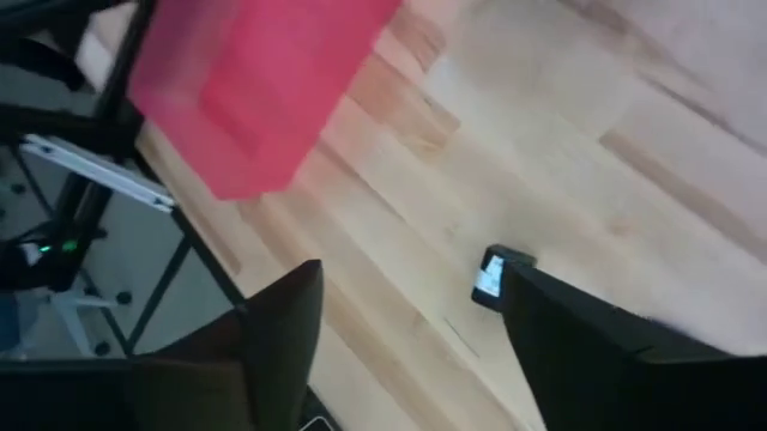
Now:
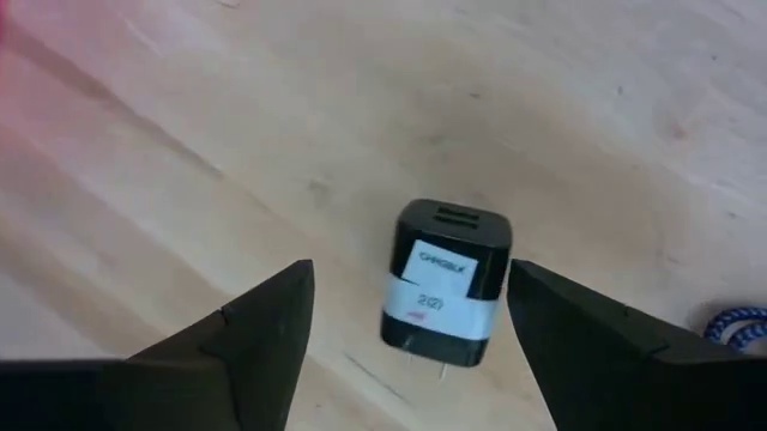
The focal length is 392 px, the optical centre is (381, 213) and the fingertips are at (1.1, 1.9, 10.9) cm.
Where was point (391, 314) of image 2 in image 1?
[478, 287]
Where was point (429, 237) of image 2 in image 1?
[500, 254]
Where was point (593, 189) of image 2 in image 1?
[576, 249]
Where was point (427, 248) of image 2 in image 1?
[498, 259]
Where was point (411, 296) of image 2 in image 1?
[488, 280]
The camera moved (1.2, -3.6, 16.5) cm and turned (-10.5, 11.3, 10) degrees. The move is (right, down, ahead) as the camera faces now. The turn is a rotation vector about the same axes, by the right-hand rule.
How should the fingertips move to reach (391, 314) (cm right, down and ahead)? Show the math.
In image 1: (478, 287)
Lens distortion: small
Corrected for the turn = (478, 287) rotated by (10.5, -11.3, -10) degrees = (403, 203)
Shift in y = 203 - 314 = -111 px
Pixels from centre = 203 - 213 = -10 px
Depth = (focal length * move down - pixels from centre * move ahead) / shift = (392 * (-3.6) - (-10) * 16.5) / (-111) = (-1411.2 - (-165)) / (-111) = -1246.2 / (-111) = 11.2 cm
Right of the camera = (x - centre x) * depth / focal length = (391 - 381) * 11.2 / 392 = 0.3 cm
Down from the camera = (y - centre y) * depth / focal length = (314 - 213) * 11.2 / 392 = 2.9 cm
From the fingertips = (right, down, depth) - fingertips = (0.3, 2.9, 11.2) - (1.1, 1.9, 10.9) = (-0.8, 1.0, 0.3) cm
Is that point where the fingertips would close? maybe
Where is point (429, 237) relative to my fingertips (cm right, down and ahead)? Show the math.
In image 1: (500, 254)
Lens distortion: small
Corrected for the turn = (500, 254) rotated by (10.5, -11.3, -10) degrees = (419, 168)
Shift in y = 168 - 237 = -69 px
Pixels from centre = 168 - 213 = -45 px
Depth = (focal length * move down - pixels from centre * move ahead) / shift = (392 * (-3.6) - (-45) * 16.5) / (-69) = (-1411.2 - (-742.5)) / (-69) = -668.7 / (-69) = 9.7 cm
Right of the camera = (x - centre x) * depth / focal length = (429 - 381) * 9.7 / 392 = 1.2 cm
Down from the camera = (y - centre y) * depth / focal length = (237 - 213) * 9.7 / 392 = 0.6 cm
From the fingertips = (right, down, depth) - fingertips = (1.2, 0.6, 9.7) - (1.1, 1.9, 10.9) = (0.1, -1.3, -1.2) cm
Is that point where the fingertips would close? maybe
